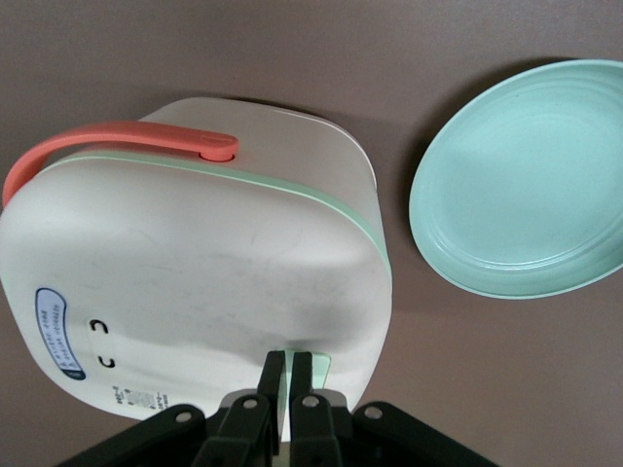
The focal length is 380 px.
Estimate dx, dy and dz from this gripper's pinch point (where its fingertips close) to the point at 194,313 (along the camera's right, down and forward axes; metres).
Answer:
(-0.042, -0.020, 0.003)

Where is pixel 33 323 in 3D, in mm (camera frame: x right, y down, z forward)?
(-132, 42, 173)

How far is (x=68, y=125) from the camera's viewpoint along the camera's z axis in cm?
31.7

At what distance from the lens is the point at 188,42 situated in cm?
27.5

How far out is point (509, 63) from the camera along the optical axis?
0.26 metres

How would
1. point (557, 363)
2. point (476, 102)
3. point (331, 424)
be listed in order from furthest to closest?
point (557, 363), point (476, 102), point (331, 424)

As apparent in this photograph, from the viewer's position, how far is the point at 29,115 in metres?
0.32

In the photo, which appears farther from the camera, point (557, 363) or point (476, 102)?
point (557, 363)

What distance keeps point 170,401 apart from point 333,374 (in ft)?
0.29

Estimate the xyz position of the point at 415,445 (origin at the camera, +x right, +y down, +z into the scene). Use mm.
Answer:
(24, 50, 88)

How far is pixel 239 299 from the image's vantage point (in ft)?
0.50

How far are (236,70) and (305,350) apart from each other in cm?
21.9

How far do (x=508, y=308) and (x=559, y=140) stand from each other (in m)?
0.17

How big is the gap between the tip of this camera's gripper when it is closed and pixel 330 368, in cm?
2.2

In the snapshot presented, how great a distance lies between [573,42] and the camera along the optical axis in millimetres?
251

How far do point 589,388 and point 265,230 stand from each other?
1.519 ft

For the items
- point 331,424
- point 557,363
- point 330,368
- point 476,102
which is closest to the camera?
point 331,424

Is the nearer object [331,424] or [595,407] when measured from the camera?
[331,424]

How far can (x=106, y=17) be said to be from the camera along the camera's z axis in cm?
27.2

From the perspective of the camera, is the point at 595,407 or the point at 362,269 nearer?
the point at 362,269

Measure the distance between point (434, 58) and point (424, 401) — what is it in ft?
1.27

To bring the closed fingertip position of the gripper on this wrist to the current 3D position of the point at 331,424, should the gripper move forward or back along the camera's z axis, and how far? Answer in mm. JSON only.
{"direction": "back", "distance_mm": 58}

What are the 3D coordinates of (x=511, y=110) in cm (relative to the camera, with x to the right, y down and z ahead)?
(14.1, -9.0, 26.9)

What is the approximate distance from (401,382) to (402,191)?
252 mm

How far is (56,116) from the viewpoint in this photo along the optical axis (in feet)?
1.03

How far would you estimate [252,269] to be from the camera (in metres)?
0.15

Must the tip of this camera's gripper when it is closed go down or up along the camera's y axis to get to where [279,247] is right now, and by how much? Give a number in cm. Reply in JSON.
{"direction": "up", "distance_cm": 4.8}
